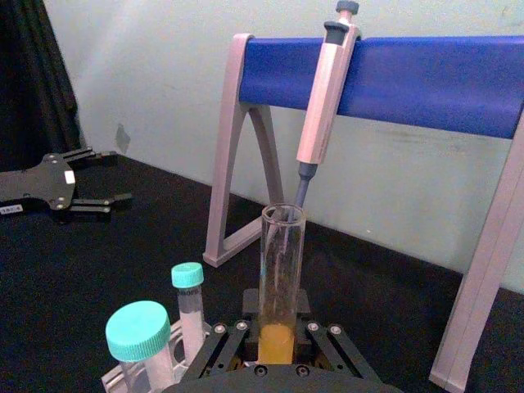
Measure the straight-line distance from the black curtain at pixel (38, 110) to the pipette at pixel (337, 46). I'd say 875 mm.
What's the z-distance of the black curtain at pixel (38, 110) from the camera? Its depth is about 840 mm.
